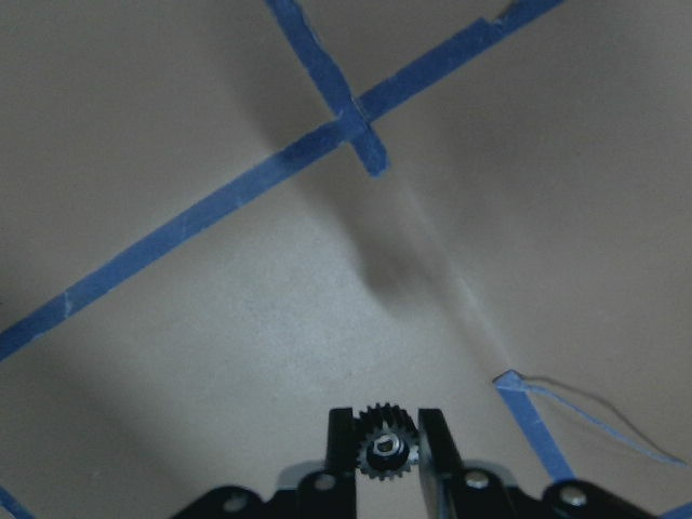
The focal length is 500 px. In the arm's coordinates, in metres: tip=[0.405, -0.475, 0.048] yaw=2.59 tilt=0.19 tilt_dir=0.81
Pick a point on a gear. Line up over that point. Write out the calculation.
Gear: at (387, 433)
Going straight down, the gripper lands at: (385, 440)
Error right in the image ≈ 0.000 m
Error up in the image ≈ 0.005 m
Image right, in the arm's axes = (cos(yaw), sin(yaw)) = (cos(2.59), sin(2.59)) = (-0.852, 0.524)
Image up, in the arm's axes = (-sin(yaw), cos(yaw)) = (-0.524, -0.852)
Move = error right × image right + error up × image up = 0.000 × (-0.852, 0.524) + 0.005 × (-0.524, -0.852) = (-0.003, -0.004) m
Goal = tip + move = (0.405, -0.475) + (-0.003, -0.004) = (0.402, -0.479) m
Length of the move = √((-0.003)² + (-0.004)²) = 0.005 m
Lined up already (within 0.02 m)? 0.005 < 0.02, so yes
